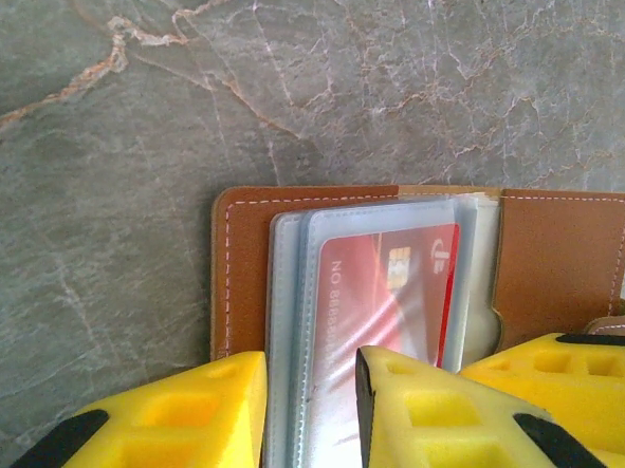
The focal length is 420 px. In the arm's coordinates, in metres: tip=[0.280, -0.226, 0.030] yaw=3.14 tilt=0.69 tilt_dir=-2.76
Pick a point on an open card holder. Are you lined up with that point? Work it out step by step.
Open card holder: pixel (565, 258)
Spot straight below the gripper: (304, 364)
Offset right in the image ~ 0.101 m
Offset up in the image ~ 0.007 m
Image right, in the arm's axes = (cos(yaw), sin(yaw)) = (cos(3.14), sin(3.14)) = (-1.000, 0.002)
Image up, in the arm's axes = (-sin(yaw), cos(yaw)) = (-0.002, -1.000)
Move = offset right * image right + offset up * image up = 0.101 * (-1.000, 0.002) + 0.007 * (-0.002, -1.000) = (-0.101, -0.007) m
Goal = tip + move = (0.280, -0.226) + (-0.101, -0.007) = (0.179, -0.233) m
Distance to move = sqrt((-0.101)**2 + (-0.007)**2) = 0.101 m
Lined up (within 0.02 m)? 0.101 >= 0.02, so no
